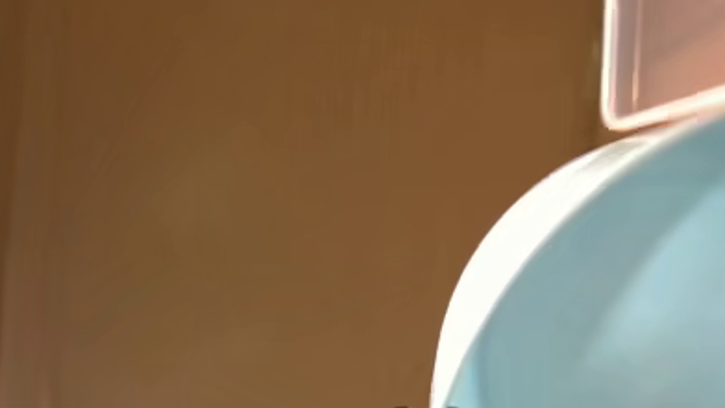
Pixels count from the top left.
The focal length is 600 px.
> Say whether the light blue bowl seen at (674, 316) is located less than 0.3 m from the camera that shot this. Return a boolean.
true
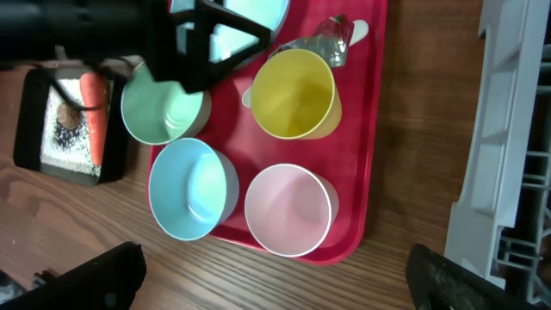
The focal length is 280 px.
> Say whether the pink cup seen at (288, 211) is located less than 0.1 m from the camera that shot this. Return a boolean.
false
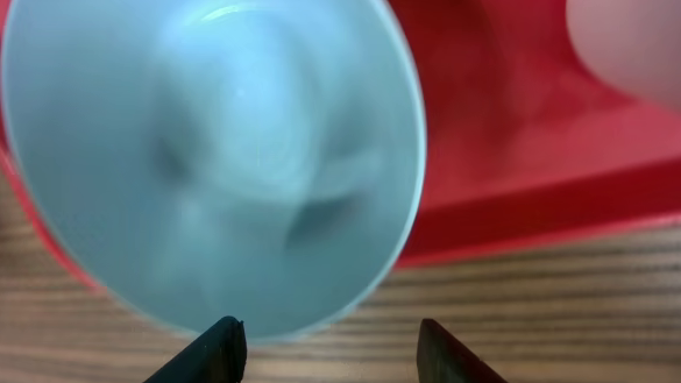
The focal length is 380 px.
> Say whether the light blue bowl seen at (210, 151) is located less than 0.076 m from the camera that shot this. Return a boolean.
false
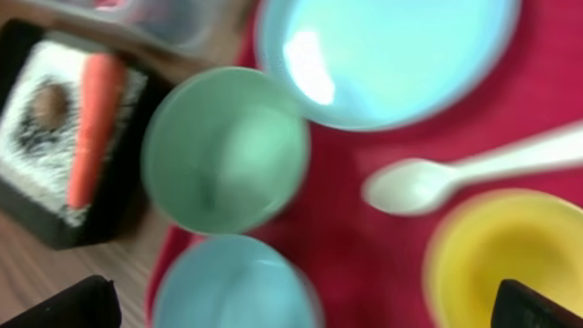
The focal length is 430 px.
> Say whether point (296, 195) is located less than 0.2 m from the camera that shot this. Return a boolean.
false
